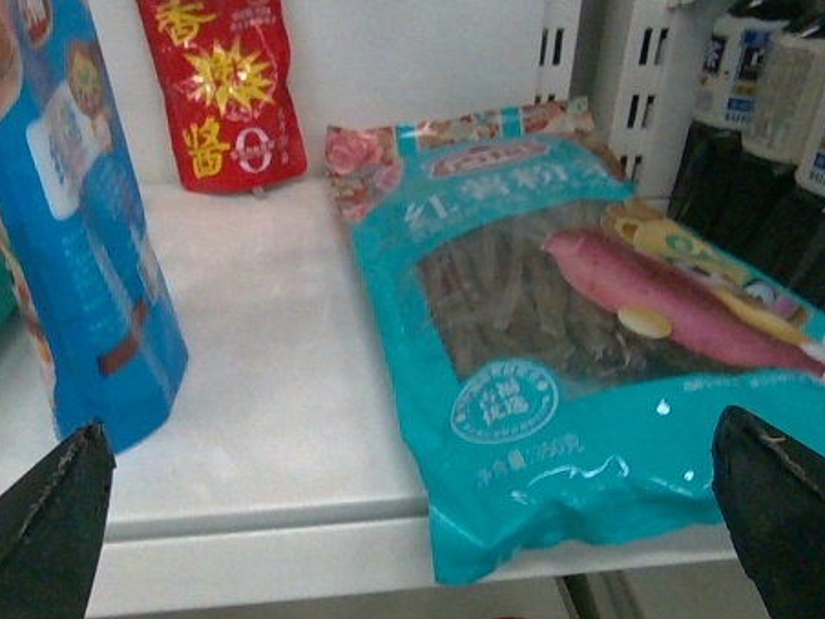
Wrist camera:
Must the end effector translate rightward to align with the teal snack bag near [570, 342]?

yes

What's the forward offset of the teal snack bag near [570, 342] from the fingertips along the tool axis? [mm] Digits only.

169

